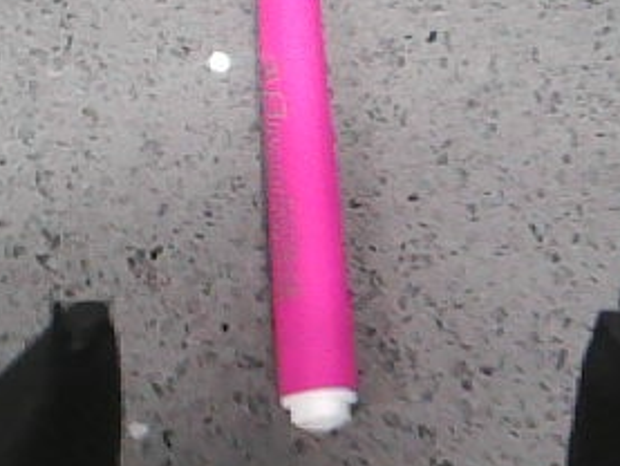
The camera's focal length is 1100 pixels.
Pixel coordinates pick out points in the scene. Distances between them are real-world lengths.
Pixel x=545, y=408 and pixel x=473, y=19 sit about 3.7 inches from each other.
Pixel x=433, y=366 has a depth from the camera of 9.7 inches.
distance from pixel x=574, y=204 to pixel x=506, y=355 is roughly 1.6 inches
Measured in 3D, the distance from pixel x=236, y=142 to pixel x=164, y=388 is 2.2 inches.
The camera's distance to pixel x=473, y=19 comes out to 10.7 inches.
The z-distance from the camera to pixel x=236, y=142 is 10.0 inches.
